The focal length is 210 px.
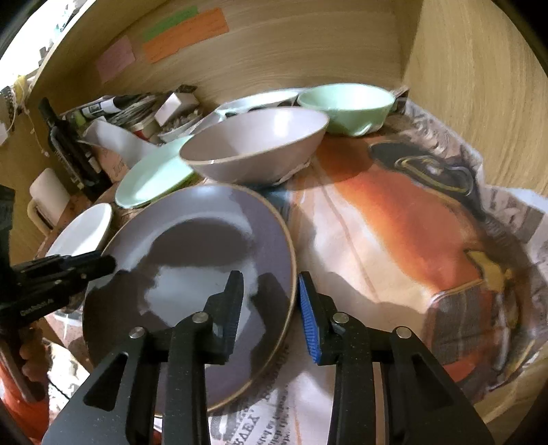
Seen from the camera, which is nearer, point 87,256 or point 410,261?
point 410,261

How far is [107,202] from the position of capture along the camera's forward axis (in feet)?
1.002

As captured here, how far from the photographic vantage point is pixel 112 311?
0.139 meters

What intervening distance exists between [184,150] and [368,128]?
22.5 cm

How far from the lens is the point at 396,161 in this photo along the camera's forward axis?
0.642ft

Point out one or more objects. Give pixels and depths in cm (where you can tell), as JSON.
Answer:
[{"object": "newspaper", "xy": [394, 240], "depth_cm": 12.5}, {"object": "grey bowl", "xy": [253, 147]}, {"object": "mint bowl", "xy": [346, 103], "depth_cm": 29.5}]

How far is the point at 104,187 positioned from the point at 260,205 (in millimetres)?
404

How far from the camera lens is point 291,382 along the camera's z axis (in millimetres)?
89

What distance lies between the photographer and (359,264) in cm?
12.4

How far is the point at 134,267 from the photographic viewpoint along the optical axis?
171 mm

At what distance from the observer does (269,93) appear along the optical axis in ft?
1.162

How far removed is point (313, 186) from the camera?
195 mm

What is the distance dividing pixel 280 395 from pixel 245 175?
15.8 cm

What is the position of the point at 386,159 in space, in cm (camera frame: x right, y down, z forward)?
(13.2, -7.6, 20.2)

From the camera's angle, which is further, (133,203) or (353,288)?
(133,203)

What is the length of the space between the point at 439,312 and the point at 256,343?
111mm

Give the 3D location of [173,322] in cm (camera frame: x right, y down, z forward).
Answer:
(-6.8, 6.8, 12.9)

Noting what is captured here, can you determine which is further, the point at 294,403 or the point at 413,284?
the point at 413,284
